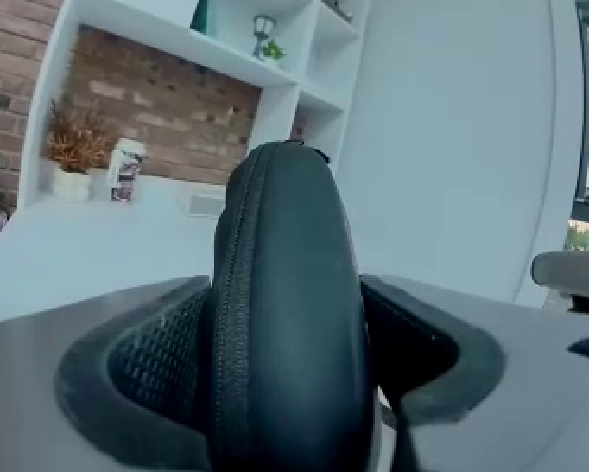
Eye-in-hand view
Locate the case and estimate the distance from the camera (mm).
(284, 351), 83 mm
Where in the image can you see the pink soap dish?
not in frame
